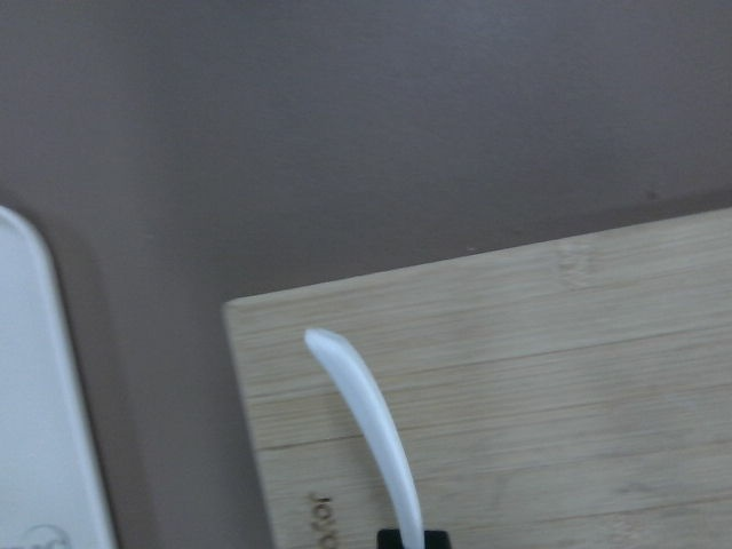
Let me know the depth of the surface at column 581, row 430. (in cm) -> around 21cm
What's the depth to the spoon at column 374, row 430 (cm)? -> around 20cm
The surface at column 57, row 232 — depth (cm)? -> around 24cm
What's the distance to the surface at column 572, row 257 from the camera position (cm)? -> around 20cm
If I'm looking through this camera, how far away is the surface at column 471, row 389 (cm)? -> around 21cm
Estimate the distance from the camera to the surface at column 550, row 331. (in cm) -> around 21cm
